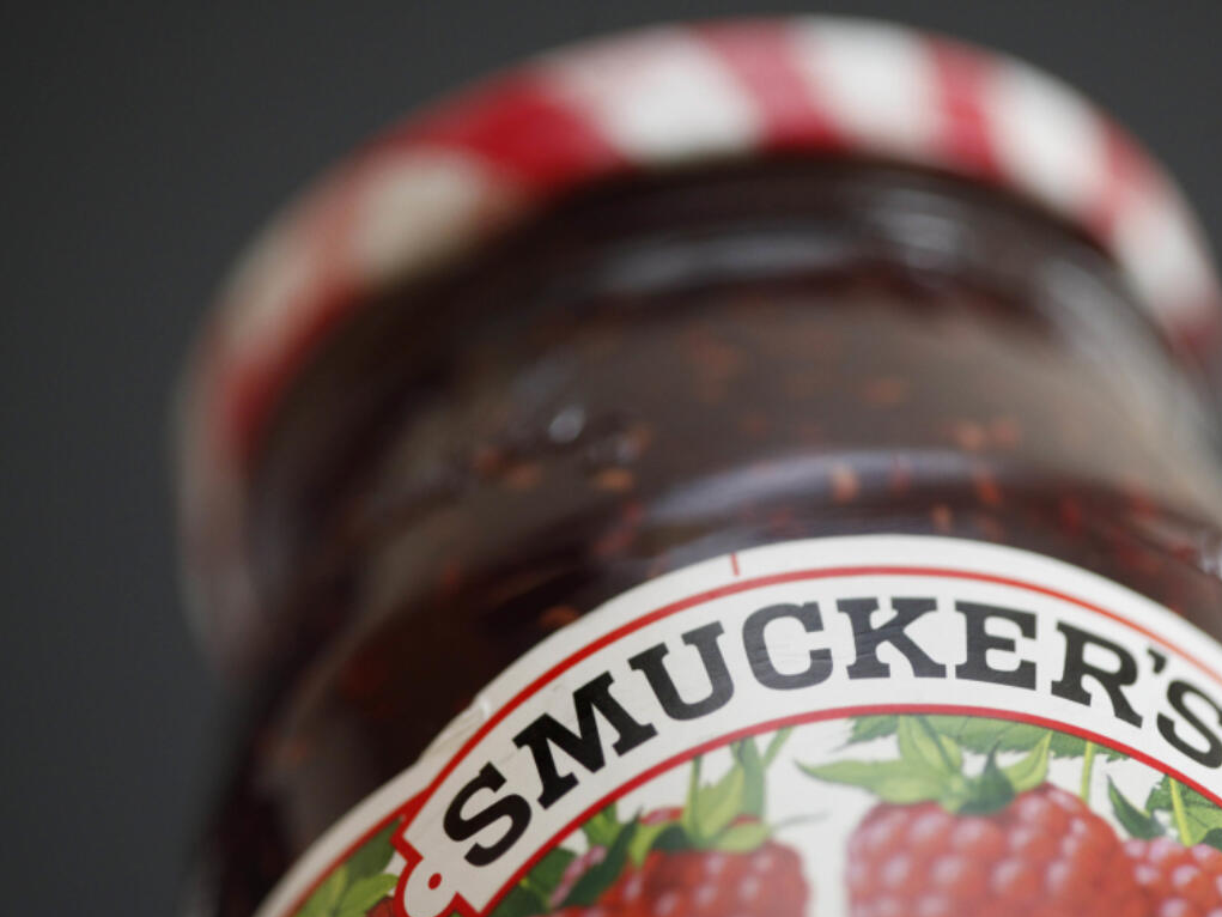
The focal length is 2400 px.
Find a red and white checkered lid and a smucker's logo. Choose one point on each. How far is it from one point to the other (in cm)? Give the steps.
Red and white checkered lid: pixel (628, 135), depth ≈ 15.9 cm
Smucker's logo: pixel (812, 678), depth ≈ 13.0 cm
Offset across the image ≈ 3.5 cm
Depth offset = 15.9 - 13.0 = 2.9 cm
Total distance = √(offset across the image² + depth offset²) = √(3.5² + 2.9²) = 4.5 cm
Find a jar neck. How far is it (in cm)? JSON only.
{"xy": [727, 263], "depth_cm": 16.1}
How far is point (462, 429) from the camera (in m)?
0.16
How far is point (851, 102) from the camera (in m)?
0.16
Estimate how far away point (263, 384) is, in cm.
16.9
